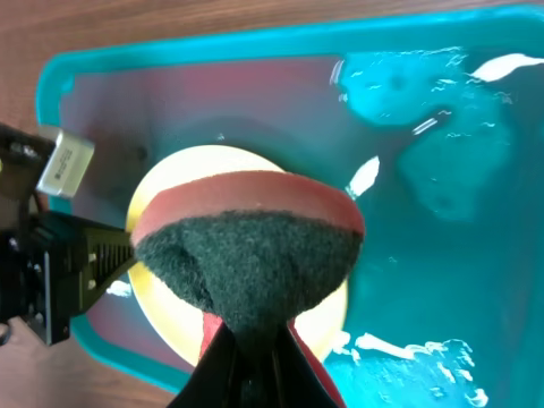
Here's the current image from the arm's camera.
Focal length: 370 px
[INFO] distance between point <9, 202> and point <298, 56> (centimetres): 20.8
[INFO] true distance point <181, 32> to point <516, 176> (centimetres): 23.9
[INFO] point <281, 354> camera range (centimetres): 7.4
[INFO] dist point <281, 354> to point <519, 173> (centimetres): 18.9
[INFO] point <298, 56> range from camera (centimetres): 23.8
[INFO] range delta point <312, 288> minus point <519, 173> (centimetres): -12.0
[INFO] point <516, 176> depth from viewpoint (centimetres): 20.3
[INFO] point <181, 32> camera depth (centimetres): 27.1
